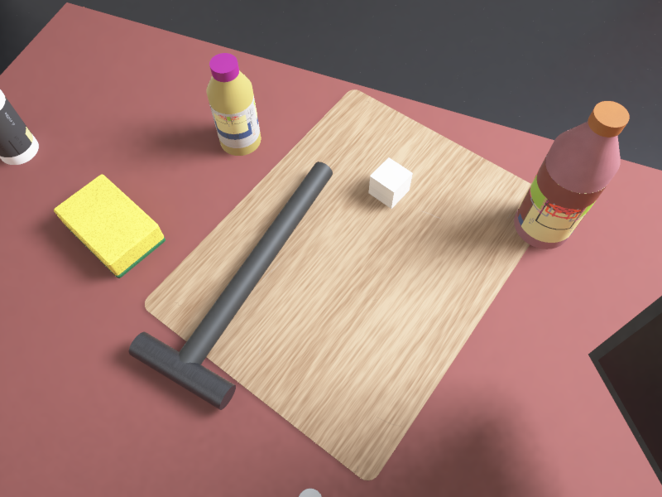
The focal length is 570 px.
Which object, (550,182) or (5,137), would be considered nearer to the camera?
(550,182)

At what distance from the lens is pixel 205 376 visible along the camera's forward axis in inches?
21.38

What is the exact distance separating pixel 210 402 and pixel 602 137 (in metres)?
0.432

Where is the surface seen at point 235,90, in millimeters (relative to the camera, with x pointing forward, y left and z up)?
(620, 105, 173)

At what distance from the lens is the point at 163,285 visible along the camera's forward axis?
61.8 centimetres

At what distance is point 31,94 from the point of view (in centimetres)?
75.5

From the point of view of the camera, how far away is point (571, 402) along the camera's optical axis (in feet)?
1.828

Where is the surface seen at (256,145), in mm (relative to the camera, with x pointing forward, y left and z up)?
(704, 93, 128)

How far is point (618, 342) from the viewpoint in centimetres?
45.0

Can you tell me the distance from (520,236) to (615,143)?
0.163m

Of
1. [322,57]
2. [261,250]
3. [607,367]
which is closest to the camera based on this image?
[607,367]

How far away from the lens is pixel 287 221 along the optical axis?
2.059ft

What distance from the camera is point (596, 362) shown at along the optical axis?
0.489m

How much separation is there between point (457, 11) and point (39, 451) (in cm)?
170.9

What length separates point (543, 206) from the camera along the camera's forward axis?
22.89 inches

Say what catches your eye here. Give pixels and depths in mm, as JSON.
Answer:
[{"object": "hammer", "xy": [228, 303], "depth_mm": 580}, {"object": "bottle", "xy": [572, 177], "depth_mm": 527}, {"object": "sponge", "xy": [110, 225], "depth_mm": 616}, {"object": "block", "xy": [390, 182], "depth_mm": 640}]

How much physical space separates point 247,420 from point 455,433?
0.662 ft

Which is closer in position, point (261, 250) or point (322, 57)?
point (261, 250)
